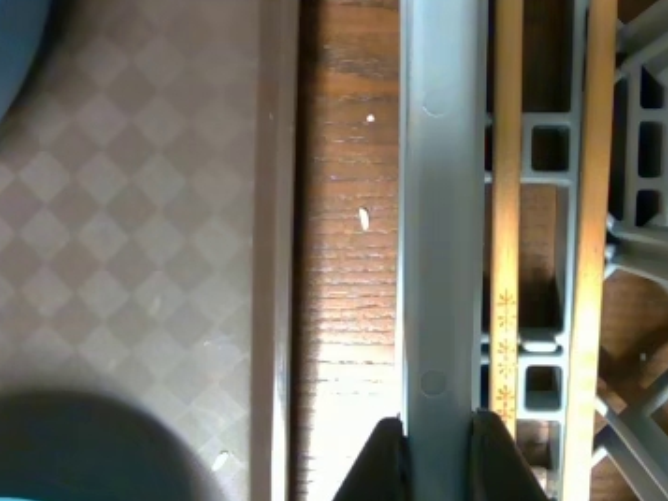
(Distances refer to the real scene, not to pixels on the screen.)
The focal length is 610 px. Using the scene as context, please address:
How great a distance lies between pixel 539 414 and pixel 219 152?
0.402 feet

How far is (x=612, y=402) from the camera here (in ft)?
0.571

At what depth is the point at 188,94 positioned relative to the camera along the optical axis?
7.51 inches

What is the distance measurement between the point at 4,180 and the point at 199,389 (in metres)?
0.088

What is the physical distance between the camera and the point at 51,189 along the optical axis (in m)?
0.200

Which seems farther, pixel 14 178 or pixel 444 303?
pixel 14 178

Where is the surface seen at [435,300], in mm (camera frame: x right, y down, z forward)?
(14, 7, 85)

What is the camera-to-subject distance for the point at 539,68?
169 mm

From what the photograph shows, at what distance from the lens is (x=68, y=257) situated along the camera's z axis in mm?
202

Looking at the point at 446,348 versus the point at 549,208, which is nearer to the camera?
the point at 446,348

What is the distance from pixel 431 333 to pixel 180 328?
12.9 cm

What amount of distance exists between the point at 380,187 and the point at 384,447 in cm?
11.1

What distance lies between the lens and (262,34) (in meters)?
0.185

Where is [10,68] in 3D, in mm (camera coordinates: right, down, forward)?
(-81, -47, 167)

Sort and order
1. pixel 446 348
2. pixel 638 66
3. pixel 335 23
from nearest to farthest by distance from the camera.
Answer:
pixel 446 348, pixel 638 66, pixel 335 23

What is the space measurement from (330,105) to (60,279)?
0.328 ft

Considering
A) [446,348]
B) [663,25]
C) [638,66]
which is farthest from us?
[638,66]

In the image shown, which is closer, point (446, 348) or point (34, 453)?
point (446, 348)

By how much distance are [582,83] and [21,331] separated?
7.31 inches

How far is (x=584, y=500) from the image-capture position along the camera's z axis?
0.161 meters

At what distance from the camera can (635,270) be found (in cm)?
15.3

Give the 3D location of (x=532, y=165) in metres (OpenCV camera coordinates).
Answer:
(0.056, -0.024, 0.166)

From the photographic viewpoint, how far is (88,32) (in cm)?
19.4
